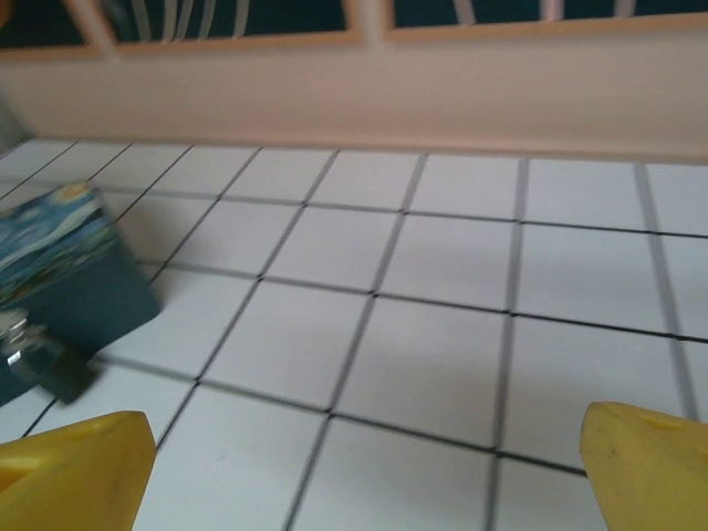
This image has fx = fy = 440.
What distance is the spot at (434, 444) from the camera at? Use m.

about 0.251 m

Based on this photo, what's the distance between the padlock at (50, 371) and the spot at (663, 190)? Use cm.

about 49.8 cm

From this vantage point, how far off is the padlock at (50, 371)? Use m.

about 0.298 m

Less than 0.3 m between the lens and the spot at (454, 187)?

no

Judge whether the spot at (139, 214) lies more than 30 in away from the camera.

no

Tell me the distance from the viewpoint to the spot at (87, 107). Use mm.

about 615 mm

